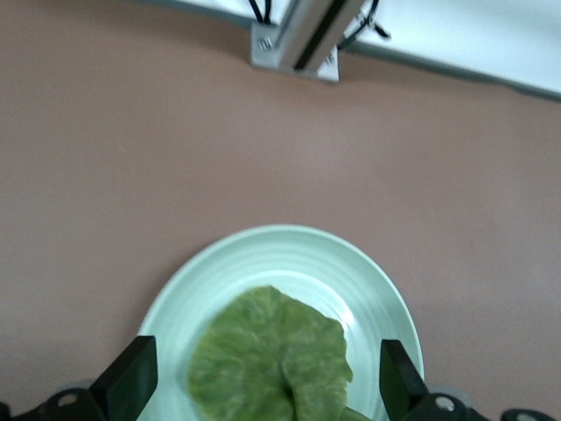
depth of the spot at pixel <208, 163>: 28.6 cm
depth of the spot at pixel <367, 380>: 27.7 cm
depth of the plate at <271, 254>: 27.1 cm
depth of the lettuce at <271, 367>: 24.8 cm
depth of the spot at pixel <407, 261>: 31.9 cm
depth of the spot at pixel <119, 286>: 24.6 cm
